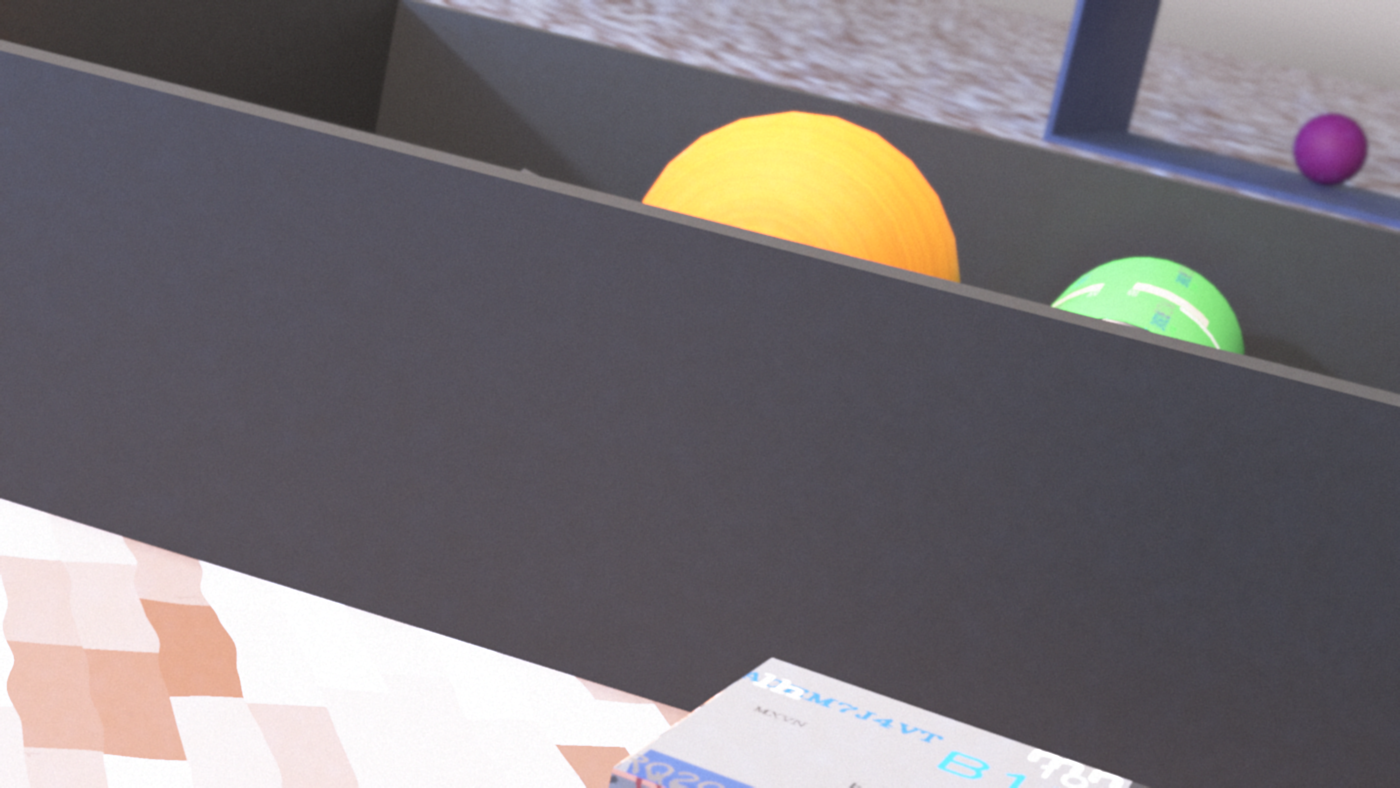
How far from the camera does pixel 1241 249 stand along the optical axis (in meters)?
0.588

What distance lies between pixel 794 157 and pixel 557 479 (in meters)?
0.154

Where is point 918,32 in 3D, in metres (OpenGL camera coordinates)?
(0.301, 0.499, -2.985)

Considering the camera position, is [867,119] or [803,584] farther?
[867,119]

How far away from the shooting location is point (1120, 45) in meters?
1.712

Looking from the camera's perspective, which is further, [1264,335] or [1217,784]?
[1264,335]

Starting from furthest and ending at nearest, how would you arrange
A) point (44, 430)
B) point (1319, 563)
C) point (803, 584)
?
point (44, 430), point (803, 584), point (1319, 563)

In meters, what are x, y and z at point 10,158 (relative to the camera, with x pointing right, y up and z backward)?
(-0.114, 0.039, -0.359)

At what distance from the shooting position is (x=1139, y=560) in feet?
1.042

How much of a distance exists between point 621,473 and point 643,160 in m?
0.303

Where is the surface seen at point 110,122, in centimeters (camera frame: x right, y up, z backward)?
(-9.6, 4.4, -35.2)

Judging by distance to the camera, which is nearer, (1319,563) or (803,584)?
(1319,563)

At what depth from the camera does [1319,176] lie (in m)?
1.663

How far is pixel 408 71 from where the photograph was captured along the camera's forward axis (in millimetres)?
646

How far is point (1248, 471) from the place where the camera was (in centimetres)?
31.1

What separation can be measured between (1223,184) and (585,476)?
1.283 meters

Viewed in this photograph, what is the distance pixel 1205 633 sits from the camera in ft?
1.039

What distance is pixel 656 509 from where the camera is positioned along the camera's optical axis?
33.7 centimetres

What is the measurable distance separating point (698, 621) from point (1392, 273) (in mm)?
310

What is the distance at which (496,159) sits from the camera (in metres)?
0.643

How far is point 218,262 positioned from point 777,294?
0.093m

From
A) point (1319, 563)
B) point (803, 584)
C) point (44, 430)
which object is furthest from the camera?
point (44, 430)
